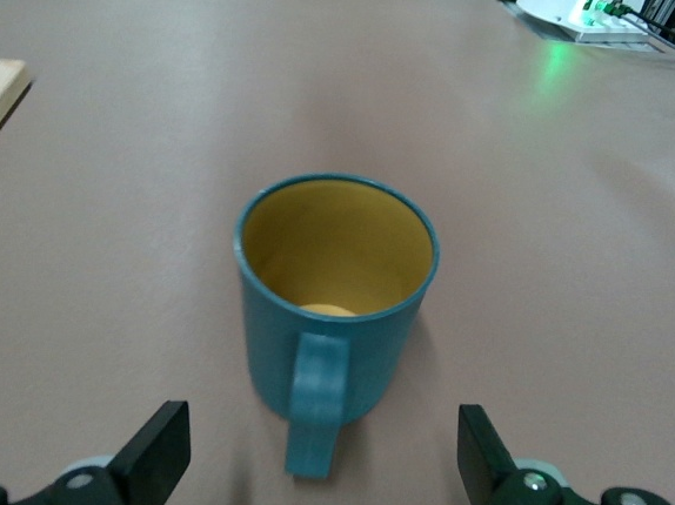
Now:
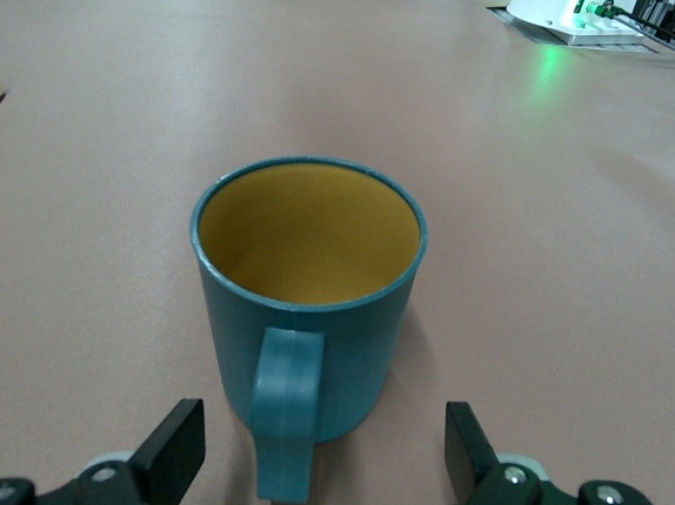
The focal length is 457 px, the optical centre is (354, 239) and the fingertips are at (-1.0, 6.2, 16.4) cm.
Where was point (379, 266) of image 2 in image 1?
[392, 272]
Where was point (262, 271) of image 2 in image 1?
[286, 272]
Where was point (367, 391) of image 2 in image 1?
[379, 383]
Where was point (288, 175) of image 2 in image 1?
[315, 190]
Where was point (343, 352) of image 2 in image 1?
[365, 354]
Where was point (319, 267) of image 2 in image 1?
[336, 268]
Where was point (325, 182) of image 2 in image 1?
[347, 196]
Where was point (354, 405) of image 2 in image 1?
[367, 395]
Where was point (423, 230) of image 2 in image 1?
[436, 248]
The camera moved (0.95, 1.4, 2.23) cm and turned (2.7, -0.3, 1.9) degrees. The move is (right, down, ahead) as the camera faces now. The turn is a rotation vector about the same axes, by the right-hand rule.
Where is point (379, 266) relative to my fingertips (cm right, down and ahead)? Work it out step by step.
Same point in image 1: (392, 272)
Lens distortion: small
Without the rotation = (392, 272) rotated by (-2.7, 0.3, -1.9) degrees = (396, 292)
Shift in y = 292 - 266 = 26 px
Pixels from centre = 292 - 239 = 53 px
Depth = (focal length · move down - pixels from centre · move ahead) / shift = (457 · 1.4 - 53 · 2.23) / 26 = (639.8 - 118.19) / 26 = 521.61 / 26 = 20.1 cm
Right of the camera = (x - centre x) · depth / focal length = (379 - 354) · 20.1 / 457 = 1.1 cm
Down from the camera = (y - centre y) · depth / focal length = (266 - 239) · 20.1 / 457 = 1.2 cm
From the fingertips = (right, down, depth) - fingertips = (1.1, 1.2, 20.1) - (-1.0, 6.2, 16.4) = (2.1, -5.0, 3.7) cm
Between the fingers? no
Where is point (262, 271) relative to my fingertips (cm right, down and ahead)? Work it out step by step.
Same point in image 1: (286, 272)
Lens distortion: small
Without the rotation = (286, 272) rotated by (-2.7, 0.3, -1.9) degrees = (290, 296)
Shift in x = 290 - 262 = 28 px
Pixels from centre = 290 - 354 = -64 px
Depth = (focal length · move right - pixels from centre · move ahead) / shift = (457 · 0.95 - (-64) · 2.23) / 28 = (434.15 - (-142.72)) / 28 = 576.87 / 28 = 20.6 cm
Right of the camera = (x - centre x) · depth / focal length = (262 - 354) · 20.6 / 457 = -4.1 cm
Down from the camera = (y - centre y) · depth / focal length = (271 - 239) · 20.6 / 457 = 1.4 cm
From the fingertips = (right, down, depth) - fingertips = (-4.1, 1.4, 20.6) - (-1.0, 6.2, 16.4) = (-3.1, -4.8, 4.2) cm
Between the fingers? no
